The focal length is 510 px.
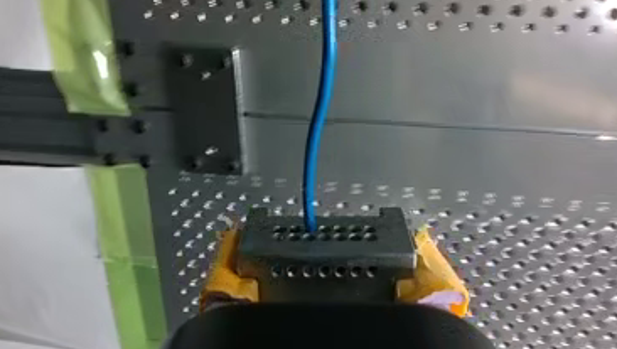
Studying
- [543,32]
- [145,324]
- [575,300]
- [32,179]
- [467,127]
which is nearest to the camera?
[543,32]

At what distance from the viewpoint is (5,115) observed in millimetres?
422

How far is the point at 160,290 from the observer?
18.32 inches

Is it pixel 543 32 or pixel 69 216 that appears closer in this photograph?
pixel 543 32

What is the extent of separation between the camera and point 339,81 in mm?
363

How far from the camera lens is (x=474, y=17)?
0.333 meters

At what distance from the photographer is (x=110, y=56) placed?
38.1 cm

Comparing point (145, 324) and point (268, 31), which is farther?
point (145, 324)

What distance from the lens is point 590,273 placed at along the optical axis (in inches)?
15.39

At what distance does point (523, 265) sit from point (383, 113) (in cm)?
16.7

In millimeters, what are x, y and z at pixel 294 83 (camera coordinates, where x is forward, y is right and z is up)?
(369, -10, 66)

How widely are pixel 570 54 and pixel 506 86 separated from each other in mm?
43

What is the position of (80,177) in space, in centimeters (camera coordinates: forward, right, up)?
(43.0, -19.1, -0.3)

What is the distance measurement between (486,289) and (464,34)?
0.670ft

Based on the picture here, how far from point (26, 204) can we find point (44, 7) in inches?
6.93

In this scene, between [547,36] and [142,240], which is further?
[142,240]

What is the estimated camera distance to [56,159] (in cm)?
42.8

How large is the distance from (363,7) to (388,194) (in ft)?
0.458

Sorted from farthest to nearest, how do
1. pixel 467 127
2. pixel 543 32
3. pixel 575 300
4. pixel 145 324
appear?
pixel 145 324, pixel 575 300, pixel 467 127, pixel 543 32

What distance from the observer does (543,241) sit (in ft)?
1.269

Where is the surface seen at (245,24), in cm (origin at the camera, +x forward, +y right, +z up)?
(35.8, -4.4, 10.5)

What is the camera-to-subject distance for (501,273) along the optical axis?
0.406 metres

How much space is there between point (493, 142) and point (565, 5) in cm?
9.9
